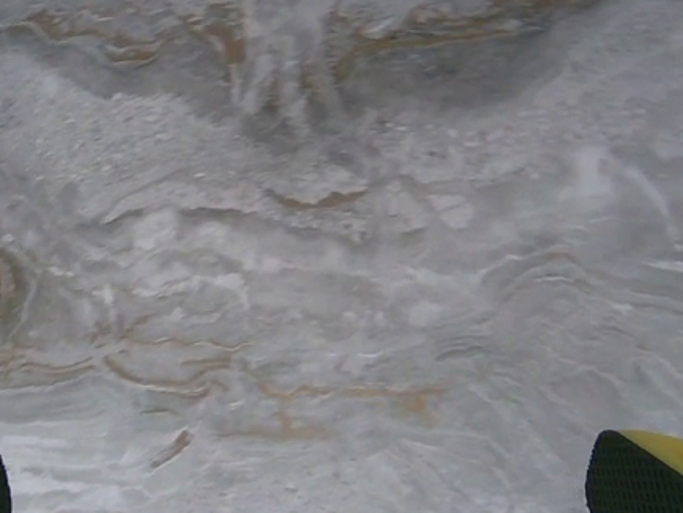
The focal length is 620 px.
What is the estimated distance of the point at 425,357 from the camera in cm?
22.4

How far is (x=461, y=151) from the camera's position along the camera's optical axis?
22.3cm

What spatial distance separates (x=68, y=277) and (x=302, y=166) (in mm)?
122

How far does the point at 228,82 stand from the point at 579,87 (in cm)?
13.4

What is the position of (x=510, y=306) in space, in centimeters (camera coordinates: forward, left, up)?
(21.6, -5.7, -1.7)

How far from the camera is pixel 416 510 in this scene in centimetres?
22.3

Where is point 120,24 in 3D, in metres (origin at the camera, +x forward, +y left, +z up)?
(0.269, 0.101, 0.106)

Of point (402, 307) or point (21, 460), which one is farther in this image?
point (21, 460)

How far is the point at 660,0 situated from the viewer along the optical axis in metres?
0.207

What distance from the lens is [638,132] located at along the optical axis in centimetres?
20.7

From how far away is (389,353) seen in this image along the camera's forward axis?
0.228m

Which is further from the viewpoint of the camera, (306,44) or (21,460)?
(21,460)

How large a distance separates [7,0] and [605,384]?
1.035 feet

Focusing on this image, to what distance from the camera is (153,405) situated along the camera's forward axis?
0.255 m

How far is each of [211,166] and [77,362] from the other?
107 mm

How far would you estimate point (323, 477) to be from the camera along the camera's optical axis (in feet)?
0.763

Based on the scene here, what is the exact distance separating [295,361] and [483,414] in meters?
0.071

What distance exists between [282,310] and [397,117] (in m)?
0.086

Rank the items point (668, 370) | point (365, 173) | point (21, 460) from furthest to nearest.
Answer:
point (21, 460) > point (365, 173) > point (668, 370)

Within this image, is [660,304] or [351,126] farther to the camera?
[351,126]

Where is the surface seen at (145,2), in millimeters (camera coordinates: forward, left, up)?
(266, 88, 115)

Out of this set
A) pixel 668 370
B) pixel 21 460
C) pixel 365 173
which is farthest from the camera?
pixel 21 460

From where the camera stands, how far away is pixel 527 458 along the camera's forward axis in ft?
0.698
